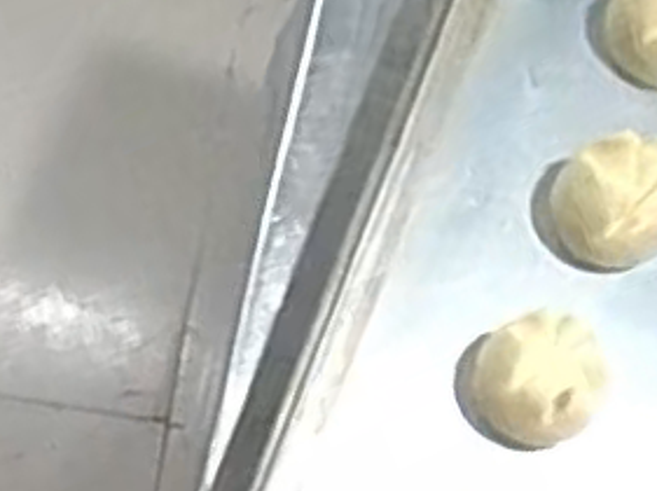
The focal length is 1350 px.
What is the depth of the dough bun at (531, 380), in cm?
44.6
